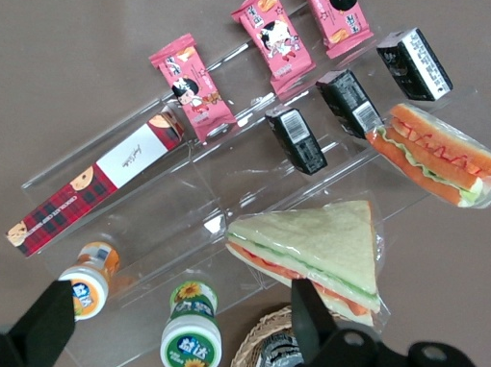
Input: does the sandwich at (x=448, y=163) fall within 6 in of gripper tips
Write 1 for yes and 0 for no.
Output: 0
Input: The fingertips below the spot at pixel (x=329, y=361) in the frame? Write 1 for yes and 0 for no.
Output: 0
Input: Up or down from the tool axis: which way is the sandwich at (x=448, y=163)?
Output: up
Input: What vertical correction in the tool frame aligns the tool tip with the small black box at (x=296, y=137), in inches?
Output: up: 1.6 in
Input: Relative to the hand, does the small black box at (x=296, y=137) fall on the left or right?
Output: right
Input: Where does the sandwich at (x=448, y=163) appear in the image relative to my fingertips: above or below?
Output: above
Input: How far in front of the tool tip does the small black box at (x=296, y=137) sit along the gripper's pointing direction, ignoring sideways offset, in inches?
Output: 9.2 in
